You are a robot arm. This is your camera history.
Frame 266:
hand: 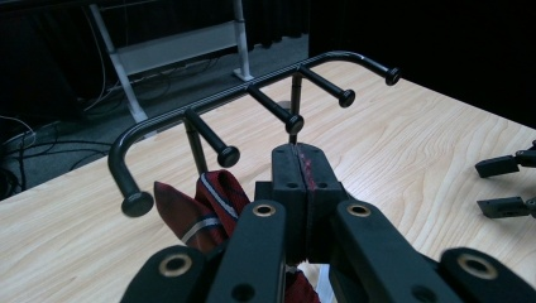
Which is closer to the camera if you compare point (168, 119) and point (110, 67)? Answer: point (168, 119)
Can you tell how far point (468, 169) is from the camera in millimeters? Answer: 372
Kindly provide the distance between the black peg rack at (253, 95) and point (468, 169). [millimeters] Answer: 348
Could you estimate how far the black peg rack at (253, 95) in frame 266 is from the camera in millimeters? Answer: 179
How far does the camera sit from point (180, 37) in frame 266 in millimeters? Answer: 1524
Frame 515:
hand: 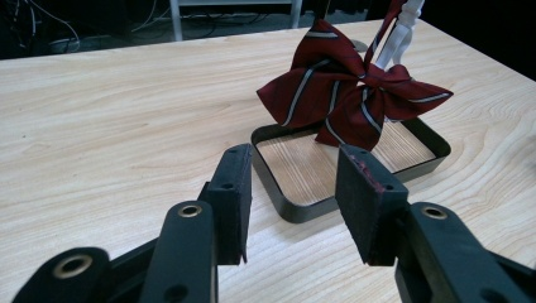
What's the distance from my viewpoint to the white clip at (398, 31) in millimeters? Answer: 213
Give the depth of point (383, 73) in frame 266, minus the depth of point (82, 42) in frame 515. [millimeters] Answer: -1336
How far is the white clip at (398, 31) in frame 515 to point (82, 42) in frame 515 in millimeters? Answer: 1822
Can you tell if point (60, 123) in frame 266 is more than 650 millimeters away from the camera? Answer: yes
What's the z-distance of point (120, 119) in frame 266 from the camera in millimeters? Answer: 1606
